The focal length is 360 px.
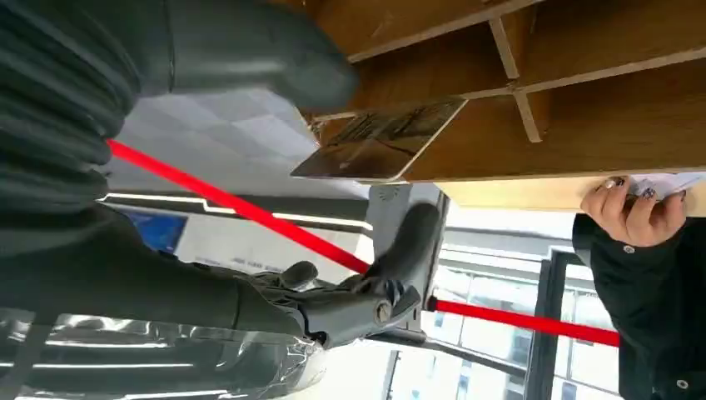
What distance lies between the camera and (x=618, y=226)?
43.7cm

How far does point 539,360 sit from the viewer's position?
2958 mm

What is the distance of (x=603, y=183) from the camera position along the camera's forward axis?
42.0 centimetres

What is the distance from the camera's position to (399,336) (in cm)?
118.5

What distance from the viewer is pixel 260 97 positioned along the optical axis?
207.2 cm

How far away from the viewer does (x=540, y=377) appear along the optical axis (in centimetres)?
291.0

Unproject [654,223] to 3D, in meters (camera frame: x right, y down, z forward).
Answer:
(0.359, 0.025, 0.424)

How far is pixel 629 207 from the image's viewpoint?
42.8cm

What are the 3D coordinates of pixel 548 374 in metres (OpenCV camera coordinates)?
(1.593, 1.406, 2.919)

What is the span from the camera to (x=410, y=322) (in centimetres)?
127.3

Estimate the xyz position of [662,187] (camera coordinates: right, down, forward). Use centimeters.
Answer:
(33.2, -1.6, 38.3)

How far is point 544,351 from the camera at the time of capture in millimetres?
2979
